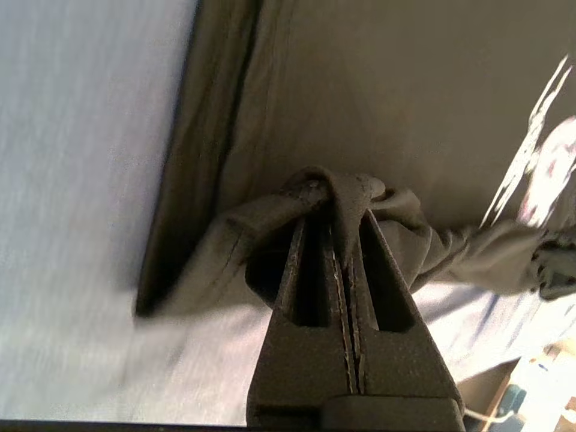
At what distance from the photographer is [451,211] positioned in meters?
0.30

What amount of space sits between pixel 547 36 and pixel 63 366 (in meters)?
0.36

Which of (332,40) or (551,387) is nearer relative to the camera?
(332,40)

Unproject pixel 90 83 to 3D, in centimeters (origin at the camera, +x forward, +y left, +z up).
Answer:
(11.2, 5.6, 3.8)

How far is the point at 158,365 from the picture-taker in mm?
169

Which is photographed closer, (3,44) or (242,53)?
(3,44)

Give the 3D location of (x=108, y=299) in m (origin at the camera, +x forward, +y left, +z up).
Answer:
(0.141, 0.064, -0.030)

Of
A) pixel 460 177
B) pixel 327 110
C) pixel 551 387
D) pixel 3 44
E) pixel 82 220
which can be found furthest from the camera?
pixel 551 387

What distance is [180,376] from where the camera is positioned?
18.0 cm

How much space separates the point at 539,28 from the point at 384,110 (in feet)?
0.55

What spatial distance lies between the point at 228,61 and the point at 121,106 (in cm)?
3.8

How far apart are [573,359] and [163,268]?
5.631ft

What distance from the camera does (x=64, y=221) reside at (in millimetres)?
122

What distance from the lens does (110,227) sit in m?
0.13

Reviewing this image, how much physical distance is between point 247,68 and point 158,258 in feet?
0.25

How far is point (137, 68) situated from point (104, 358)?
0.11 metres

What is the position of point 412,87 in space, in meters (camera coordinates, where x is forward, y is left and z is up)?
(0.205, -0.066, 0.068)

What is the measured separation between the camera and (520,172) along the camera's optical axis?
357mm

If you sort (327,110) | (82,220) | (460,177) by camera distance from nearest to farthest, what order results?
1. (82,220)
2. (327,110)
3. (460,177)

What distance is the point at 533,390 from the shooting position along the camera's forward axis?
1.24 m

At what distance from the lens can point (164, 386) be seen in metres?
0.18

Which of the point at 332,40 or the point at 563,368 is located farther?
the point at 563,368

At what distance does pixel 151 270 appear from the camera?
146mm
